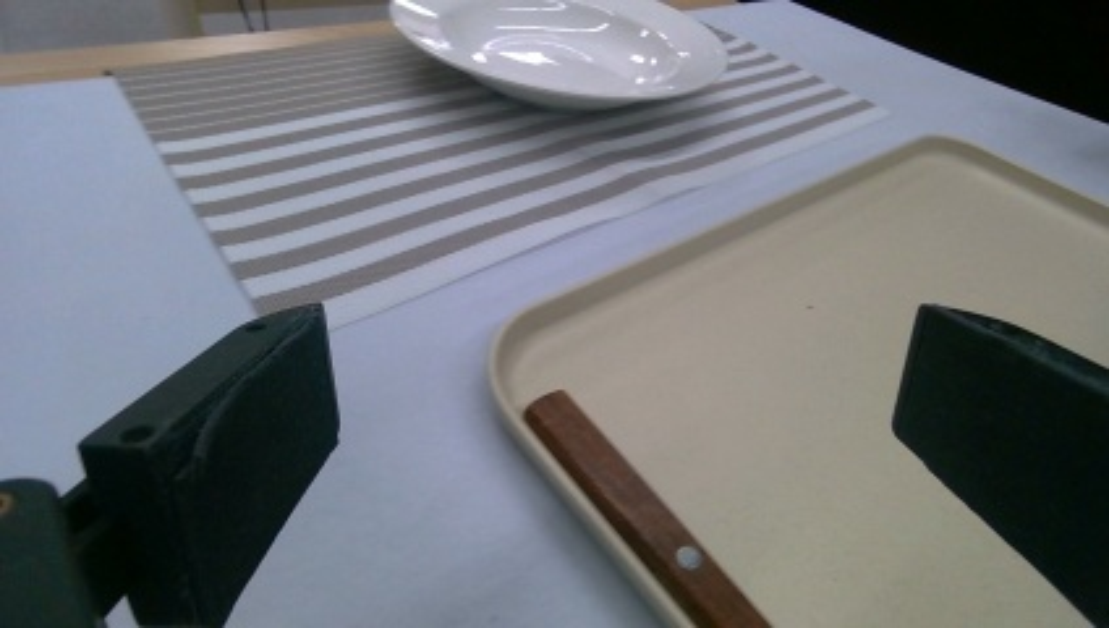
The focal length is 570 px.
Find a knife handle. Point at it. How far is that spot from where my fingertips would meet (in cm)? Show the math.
Where the fingertips would meet: at (605, 324), depth ≈ 11.2 cm
Knife handle: at (629, 511), depth ≈ 15.2 cm
Ahead = object depth - fingertip depth = 15.2 - 11.2 = 4.0 cm
Right of the fingertips ≈ 1.0 cm
Down from the fingertips ≈ 5.1 cm
Total distance = sqrt(ahead^2 + right^2 + down^2) = sqrt(4.0^2 + 1.0^2 + 5.1^2) = 6.6 cm
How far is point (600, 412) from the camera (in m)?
0.189
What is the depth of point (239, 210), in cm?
23.8
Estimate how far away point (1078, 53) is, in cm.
57.6
